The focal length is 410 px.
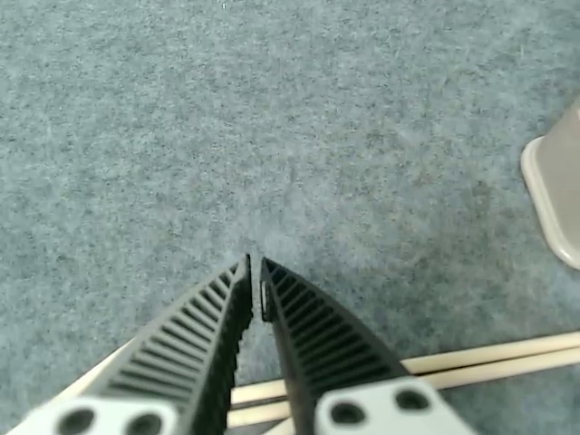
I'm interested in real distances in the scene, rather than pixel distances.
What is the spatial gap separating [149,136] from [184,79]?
43mm

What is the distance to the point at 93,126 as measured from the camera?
0.23 metres

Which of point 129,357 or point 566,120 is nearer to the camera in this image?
point 129,357

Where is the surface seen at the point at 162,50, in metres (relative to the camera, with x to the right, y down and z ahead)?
(-0.076, -0.102, 0.249)

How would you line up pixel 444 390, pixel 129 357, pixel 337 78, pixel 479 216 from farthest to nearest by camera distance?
pixel 337 78 → pixel 479 216 → pixel 444 390 → pixel 129 357

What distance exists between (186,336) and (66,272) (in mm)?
126

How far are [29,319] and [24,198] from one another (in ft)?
0.21

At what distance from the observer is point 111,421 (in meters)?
0.07

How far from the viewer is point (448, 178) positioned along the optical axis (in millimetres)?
201

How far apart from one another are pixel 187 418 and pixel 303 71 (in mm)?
206

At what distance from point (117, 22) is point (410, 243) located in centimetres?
22.6

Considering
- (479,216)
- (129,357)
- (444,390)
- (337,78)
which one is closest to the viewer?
(129,357)

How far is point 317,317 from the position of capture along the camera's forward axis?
0.10 metres

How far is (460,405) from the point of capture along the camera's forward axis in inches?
6.25

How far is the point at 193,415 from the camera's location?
7.1 centimetres

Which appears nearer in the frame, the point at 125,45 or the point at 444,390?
the point at 444,390

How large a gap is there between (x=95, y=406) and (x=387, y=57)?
228 millimetres

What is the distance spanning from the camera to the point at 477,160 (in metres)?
0.20

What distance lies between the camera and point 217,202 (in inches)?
7.93

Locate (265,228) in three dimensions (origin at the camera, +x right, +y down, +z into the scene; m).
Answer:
(-0.011, 0.005, 0.194)

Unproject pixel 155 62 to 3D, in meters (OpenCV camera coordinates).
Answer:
(-0.079, -0.093, 0.245)

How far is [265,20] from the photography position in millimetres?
257

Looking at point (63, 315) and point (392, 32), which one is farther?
point (392, 32)
